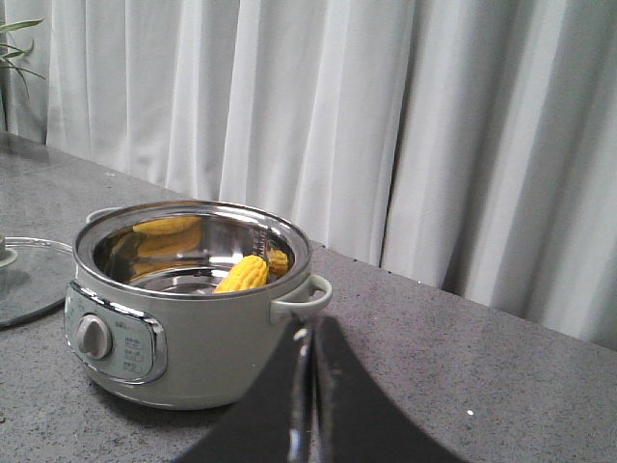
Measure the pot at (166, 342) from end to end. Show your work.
Physical size ≈ 22.8 cm
Opposite edges: (66, 298), (315, 312)
Size in the image = √((315 − 66)² + (312 − 298)²) = 249 px
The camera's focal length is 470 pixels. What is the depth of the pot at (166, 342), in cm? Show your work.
Depth = focal length × physical size ÷ size in the image = 470 × 22.8 ÷ 249 = 43.0 cm
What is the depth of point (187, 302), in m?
0.392
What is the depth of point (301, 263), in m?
0.472
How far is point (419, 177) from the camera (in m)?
0.737
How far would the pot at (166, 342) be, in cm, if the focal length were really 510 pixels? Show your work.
Depth = focal length × physical size ÷ size in the image = 510 × 22.8 ÷ 249 = 46.7 cm
